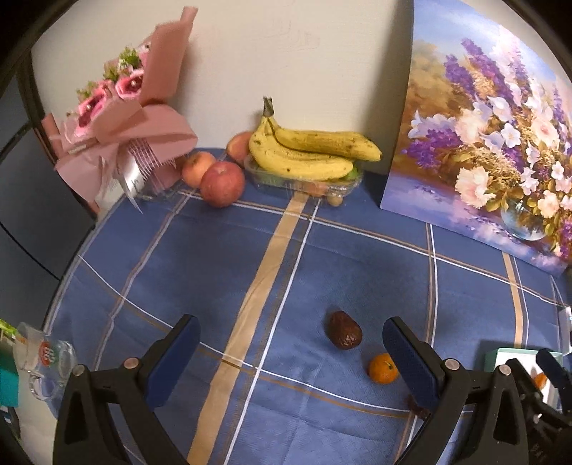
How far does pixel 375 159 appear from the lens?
292 millimetres

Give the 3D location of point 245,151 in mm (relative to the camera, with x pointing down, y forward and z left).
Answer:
(-171, 346, 76)

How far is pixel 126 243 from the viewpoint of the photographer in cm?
32.0

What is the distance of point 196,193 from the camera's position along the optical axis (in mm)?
376

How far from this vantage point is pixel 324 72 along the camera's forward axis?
0.874ft

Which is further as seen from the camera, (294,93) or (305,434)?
(294,93)

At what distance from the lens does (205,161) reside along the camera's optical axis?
342 mm

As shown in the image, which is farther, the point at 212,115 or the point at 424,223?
the point at 212,115

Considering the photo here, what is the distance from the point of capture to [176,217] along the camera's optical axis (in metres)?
0.346

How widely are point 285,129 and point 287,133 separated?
0.042 feet

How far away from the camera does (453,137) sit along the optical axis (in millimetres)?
216

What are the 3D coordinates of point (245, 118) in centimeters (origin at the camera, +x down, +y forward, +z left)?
(-26.4, 37.4, 8.6)

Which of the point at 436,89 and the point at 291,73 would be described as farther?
the point at 291,73

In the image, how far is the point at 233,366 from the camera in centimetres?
21.8

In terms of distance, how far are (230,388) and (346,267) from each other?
0.681ft

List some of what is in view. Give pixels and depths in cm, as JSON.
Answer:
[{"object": "brown date", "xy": [345, 329], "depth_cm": 21.7}, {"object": "blue tablecloth", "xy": [200, 258], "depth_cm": 29.8}]

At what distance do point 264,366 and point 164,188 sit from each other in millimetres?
358

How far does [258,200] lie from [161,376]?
325 millimetres
